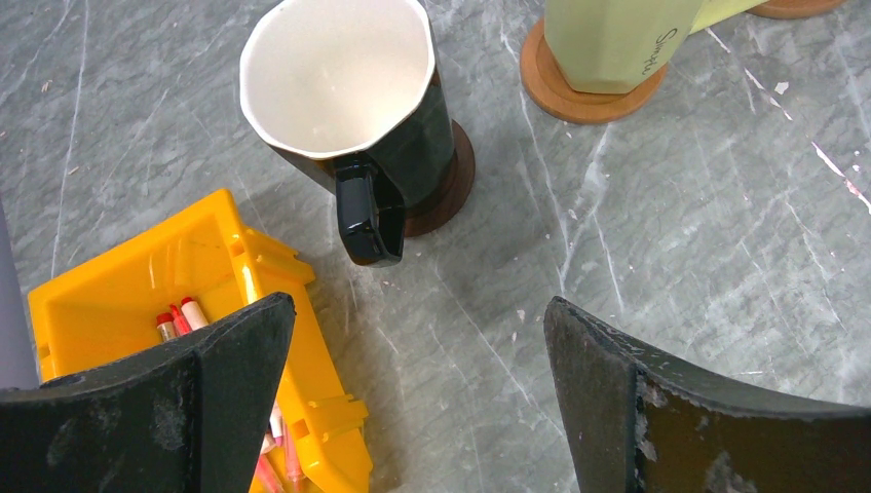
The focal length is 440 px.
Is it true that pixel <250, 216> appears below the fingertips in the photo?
no
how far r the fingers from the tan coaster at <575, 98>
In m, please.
approximately 0.191 metres
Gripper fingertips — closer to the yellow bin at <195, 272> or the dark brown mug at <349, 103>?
the dark brown mug
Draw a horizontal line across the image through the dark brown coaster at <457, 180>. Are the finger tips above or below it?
below
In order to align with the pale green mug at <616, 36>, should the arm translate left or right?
right
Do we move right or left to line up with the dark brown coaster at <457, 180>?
right
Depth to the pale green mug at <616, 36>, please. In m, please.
approximately 0.207 metres
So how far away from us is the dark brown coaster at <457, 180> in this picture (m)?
approximately 0.276 metres
